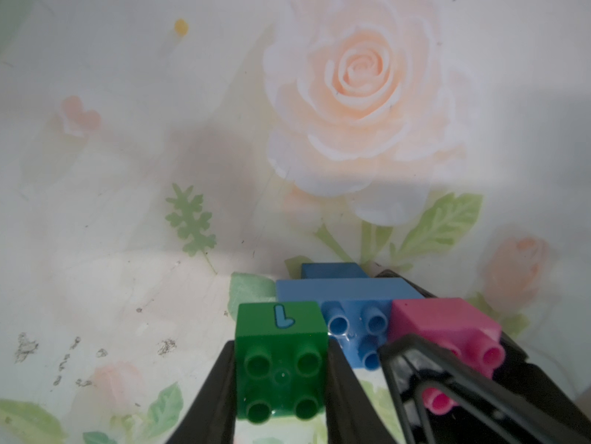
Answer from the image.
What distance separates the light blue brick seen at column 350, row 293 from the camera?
It's about 116 millimetres away.

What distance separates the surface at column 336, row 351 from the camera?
It's about 89 millimetres away.

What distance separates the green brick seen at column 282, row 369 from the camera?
It's about 83 millimetres away.

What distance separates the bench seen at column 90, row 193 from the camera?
It's about 120 millimetres away.

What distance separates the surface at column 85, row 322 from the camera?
It's about 132 millimetres away.

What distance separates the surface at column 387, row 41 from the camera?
It's about 131 millimetres away.

